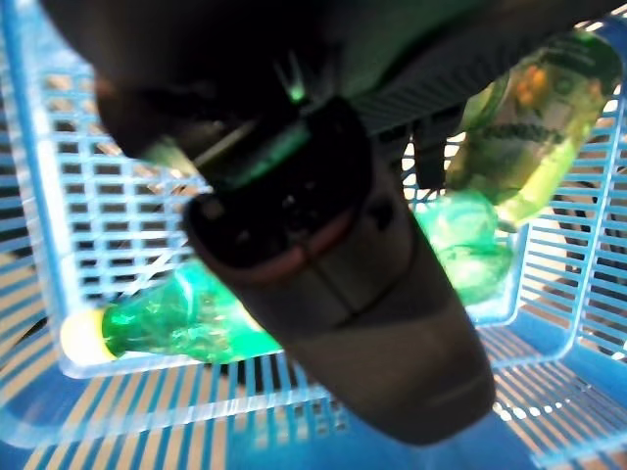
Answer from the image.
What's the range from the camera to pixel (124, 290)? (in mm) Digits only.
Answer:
373
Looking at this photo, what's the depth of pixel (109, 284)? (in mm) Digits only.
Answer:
369
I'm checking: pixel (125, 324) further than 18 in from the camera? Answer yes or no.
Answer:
no
